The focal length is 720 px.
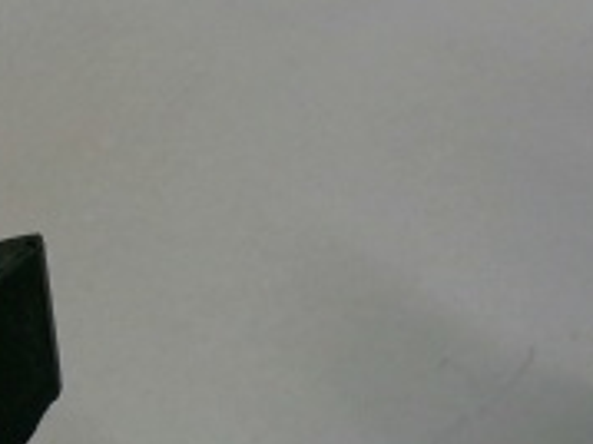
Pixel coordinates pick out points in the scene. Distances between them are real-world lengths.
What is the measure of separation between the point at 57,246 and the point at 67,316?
0.024 metres

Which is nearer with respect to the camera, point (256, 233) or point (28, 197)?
point (256, 233)

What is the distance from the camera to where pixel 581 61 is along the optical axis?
7.15 inches

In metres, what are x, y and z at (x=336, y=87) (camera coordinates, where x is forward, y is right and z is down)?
(0.203, 0.012, -0.038)

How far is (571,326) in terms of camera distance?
0.466 feet

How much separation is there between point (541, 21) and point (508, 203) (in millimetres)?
63

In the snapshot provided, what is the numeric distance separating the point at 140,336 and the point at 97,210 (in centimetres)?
4.6

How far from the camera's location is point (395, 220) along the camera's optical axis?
0.559ft

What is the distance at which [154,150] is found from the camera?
0.691 ft

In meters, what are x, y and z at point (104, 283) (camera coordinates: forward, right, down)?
(0.187, -0.049, 0.016)

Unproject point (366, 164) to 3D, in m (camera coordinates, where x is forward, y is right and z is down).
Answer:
(0.183, 0.018, -0.015)

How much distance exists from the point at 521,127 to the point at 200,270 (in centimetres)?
8.7

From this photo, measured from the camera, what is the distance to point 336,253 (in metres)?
0.170

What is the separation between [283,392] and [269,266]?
0.107 feet

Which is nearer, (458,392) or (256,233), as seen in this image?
(458,392)

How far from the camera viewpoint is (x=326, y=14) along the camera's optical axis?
22.4 centimetres

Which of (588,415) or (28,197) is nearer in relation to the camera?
(588,415)

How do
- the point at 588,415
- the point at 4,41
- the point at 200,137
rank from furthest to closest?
the point at 4,41
the point at 200,137
the point at 588,415

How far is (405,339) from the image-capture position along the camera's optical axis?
15.2 centimetres

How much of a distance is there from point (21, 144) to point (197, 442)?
12.5 cm

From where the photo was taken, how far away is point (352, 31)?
21.6cm

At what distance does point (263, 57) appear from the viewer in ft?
0.724

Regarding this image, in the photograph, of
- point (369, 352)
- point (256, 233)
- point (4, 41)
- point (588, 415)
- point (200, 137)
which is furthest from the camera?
point (4, 41)
